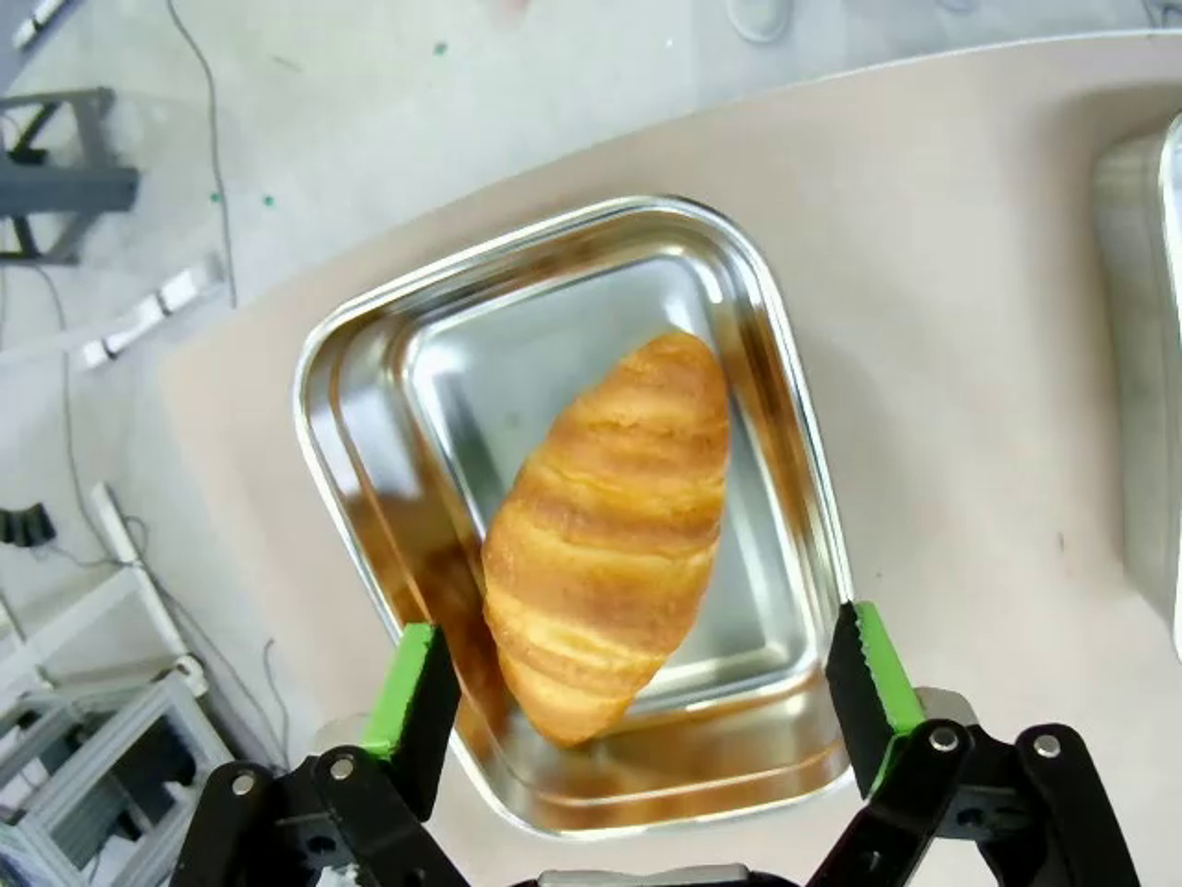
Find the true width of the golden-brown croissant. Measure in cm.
approximately 6.2 cm
